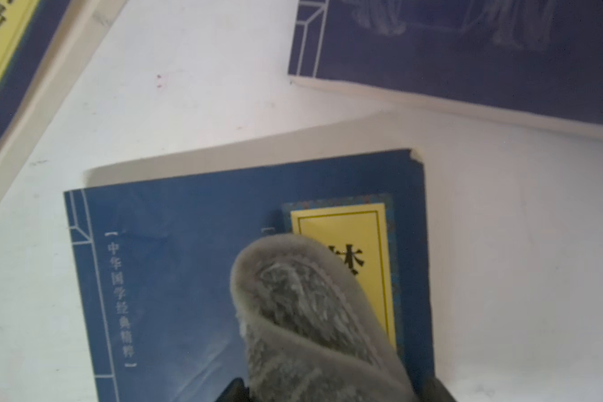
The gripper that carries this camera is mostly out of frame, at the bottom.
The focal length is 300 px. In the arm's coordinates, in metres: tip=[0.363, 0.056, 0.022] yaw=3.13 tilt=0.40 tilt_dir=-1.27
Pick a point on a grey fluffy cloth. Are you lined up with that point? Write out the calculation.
Grey fluffy cloth: at (330, 333)
Spot straight below the gripper: (327, 396)
Error right in the picture ~ 0.002 m
Error up in the picture ~ 0.021 m
Picture right, in the arm's axes = (cos(yaw), sin(yaw)) = (cos(3.13), sin(3.13)) = (-1.000, 0.012)
Picture up, in the arm's axes = (-sin(yaw), cos(yaw)) = (-0.012, -1.000)
Move = error right * picture right + error up * picture up = 0.002 * (-1.000, 0.012) + 0.021 * (-0.012, -1.000) = (-0.002, -0.021) m
New position = tip + move = (0.363, 0.056) + (-0.002, -0.021) = (0.361, 0.035) m
Distance to move = sqrt((-0.002)**2 + (-0.021)**2) = 0.021 m
Lined up (within 0.02 m)? 0.021 >= 0.02, so no
